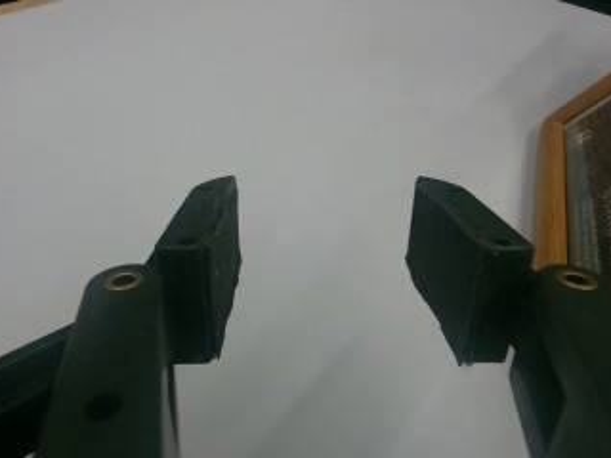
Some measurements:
[request] Looking at this photo, would you say point x=279, y=382 is nearer to the camera than point x=46, y=65? Write 1 for yes and 0 for no.
[reply] 1
[request] Depth reading at point x=167, y=124? Tell me briefly.
[reply] The camera sees point x=167, y=124 at a depth of 242 mm.
[request] depth of point x=216, y=214
Tell me briefly.
[reply] Point x=216, y=214 is at a depth of 92 mm.
[request] which is nearer, point x=243, y=331 or point x=117, y=210
Tell me briefly.
[reply] In the comparison between point x=243, y=331 and point x=117, y=210, the closer to the camera is point x=243, y=331.
[request] I want to know how far point x=186, y=182 is from the camera. Tell me briefly.
[reply] Seen from the camera, point x=186, y=182 lies at a depth of 210 mm.
